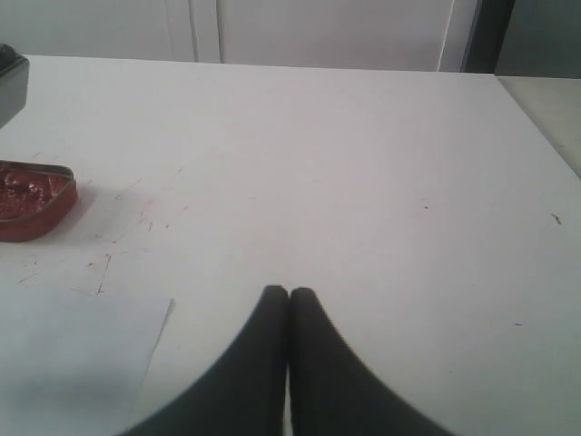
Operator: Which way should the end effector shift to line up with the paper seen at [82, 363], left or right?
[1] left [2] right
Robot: 1
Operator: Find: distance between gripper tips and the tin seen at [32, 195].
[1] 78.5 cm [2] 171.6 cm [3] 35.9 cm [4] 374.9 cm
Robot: 3
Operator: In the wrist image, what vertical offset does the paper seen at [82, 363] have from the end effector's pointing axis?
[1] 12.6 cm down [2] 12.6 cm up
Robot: 1
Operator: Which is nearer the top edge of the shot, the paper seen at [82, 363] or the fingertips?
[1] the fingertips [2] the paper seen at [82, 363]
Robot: 1
